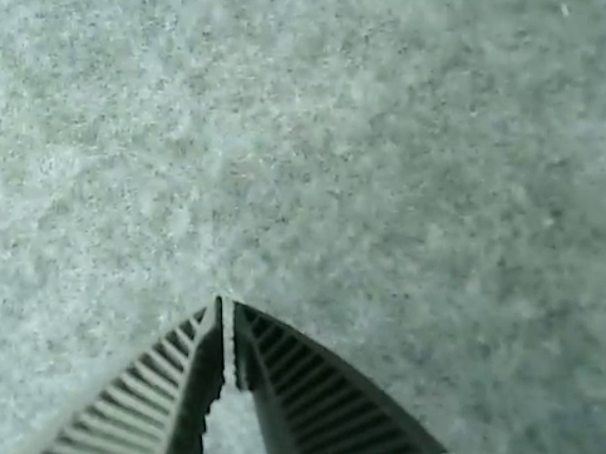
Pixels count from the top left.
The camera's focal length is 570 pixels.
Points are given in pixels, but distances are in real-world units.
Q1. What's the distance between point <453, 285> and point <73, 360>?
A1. 103 millimeters

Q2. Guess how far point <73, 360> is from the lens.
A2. 155 millimeters

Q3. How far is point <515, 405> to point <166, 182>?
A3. 103 millimeters

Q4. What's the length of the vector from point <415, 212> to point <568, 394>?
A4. 52 millimeters

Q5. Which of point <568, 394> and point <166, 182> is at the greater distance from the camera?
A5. point <166, 182>

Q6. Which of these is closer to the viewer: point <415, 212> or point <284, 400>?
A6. point <284, 400>

